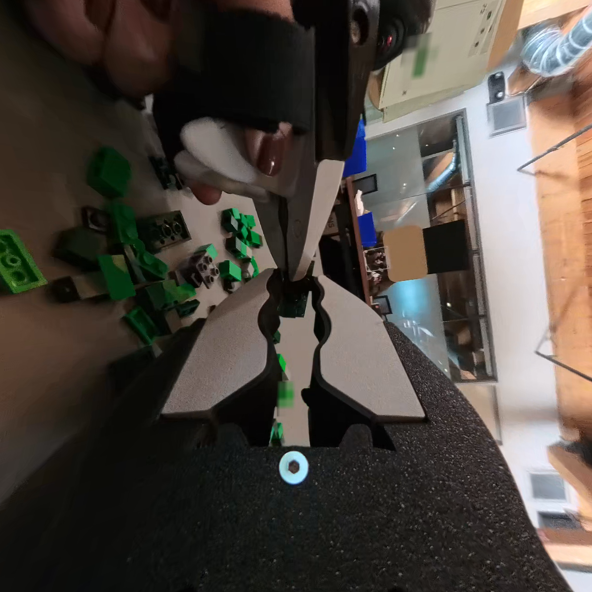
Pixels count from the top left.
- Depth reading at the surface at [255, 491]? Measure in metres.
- 0.05 meters.
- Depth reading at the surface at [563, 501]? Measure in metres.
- 3.49 meters.
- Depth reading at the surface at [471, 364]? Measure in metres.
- 3.64 meters.
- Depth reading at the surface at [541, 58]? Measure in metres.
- 2.21 meters.
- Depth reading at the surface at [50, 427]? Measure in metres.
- 0.07 meters.
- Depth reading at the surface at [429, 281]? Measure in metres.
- 3.63 meters.
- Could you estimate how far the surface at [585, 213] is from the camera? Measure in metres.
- 2.93 meters.
